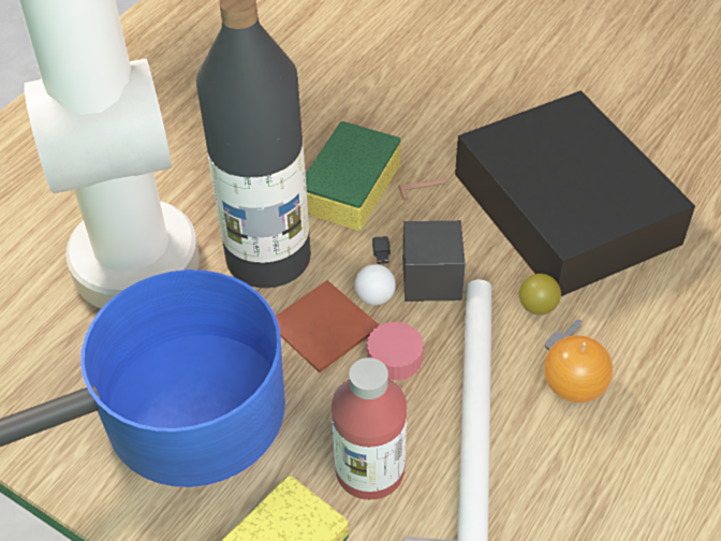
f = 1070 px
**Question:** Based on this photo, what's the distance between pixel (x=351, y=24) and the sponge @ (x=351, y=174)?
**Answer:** ~31.1cm

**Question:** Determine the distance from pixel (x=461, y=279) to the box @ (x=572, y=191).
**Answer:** It comes to 14.7cm.

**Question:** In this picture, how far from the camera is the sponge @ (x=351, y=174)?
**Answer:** 111.8cm or so.

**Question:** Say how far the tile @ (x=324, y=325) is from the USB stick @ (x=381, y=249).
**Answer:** approx 10.8cm

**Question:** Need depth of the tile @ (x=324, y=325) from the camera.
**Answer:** The tile @ (x=324, y=325) sits about 103.4cm away.

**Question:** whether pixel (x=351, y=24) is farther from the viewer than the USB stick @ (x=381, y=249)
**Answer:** yes

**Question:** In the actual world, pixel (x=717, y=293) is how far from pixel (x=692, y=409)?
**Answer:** It comes to 14.3cm.

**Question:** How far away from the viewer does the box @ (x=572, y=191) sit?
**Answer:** It's 107.1cm away.

